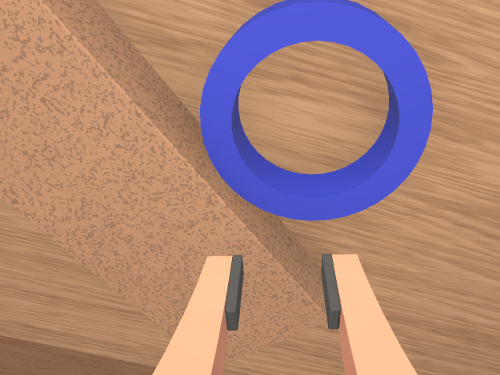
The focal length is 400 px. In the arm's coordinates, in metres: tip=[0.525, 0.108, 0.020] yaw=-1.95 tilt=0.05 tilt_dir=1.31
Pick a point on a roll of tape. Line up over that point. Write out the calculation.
Roll of tape: pixel (347, 180)
Spot straight below the gripper: (291, 104)
Offset right in the image ≈ 0.029 m
Offset up in the image ≈ -0.036 m
Image right, in the arm's axes = (cos(yaw), sin(yaw)) = (cos(-1.95), sin(-1.95)) = (-0.370, -0.929)
Image up, in the arm's axes = (-sin(yaw), cos(yaw)) = (0.929, -0.370)
Move = offset right × image right + offset up × image up = 0.029 × (-0.370, -0.929) + (-0.036) × (0.929, -0.370) = (-0.044, -0.014) m
Target = tip + move = (0.525, 0.108) + (-0.044, -0.014) = (0.481, 0.094) m
Distance to move = √((-0.044)² + (-0.014)²) = 0.046 m
Lined up already (within 0.02 m)? 0.046 ≥ 0.02, so no
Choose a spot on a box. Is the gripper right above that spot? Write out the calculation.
Box: pixel (114, 166)
Spot straight below the gripper: (291, 104)
Offset right in the image ≈ -0.079 m
Offset up in the image ≈ -0.015 m
Image right, in the arm's axes = (cos(yaw), sin(yaw)) = (cos(-1.95), sin(-1.95)) = (-0.370, -0.929)
Image up, in the arm's axes = (-sin(yaw), cos(yaw)) = (0.929, -0.370)
Move = offset right × image right + offset up × image up = -0.079 × (-0.370, -0.929) + (-0.015) × (0.929, -0.370) = (0.015, 0.079) m
Target = tip + move = (0.525, 0.108) + (0.015, 0.079) = (0.540, 0.187) m
Distance to move = √(0.015² + 0.079²) = 0.080 m
Lined up (within 0.02 m)? 0.080 ≥ 0.02, so no
